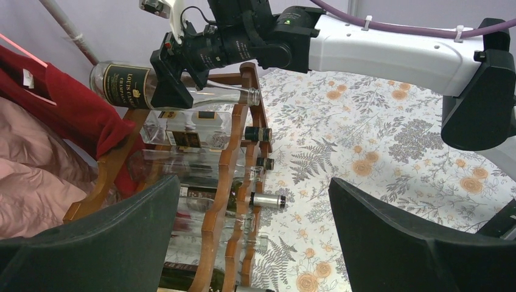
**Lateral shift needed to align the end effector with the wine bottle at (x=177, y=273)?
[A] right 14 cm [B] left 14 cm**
B

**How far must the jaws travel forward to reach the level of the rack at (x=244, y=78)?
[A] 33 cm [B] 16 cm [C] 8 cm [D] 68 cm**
A

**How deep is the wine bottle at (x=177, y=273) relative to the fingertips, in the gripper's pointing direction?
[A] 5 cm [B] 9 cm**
A

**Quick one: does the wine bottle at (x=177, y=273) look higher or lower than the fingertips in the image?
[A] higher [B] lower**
B

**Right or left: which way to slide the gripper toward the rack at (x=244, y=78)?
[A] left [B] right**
A

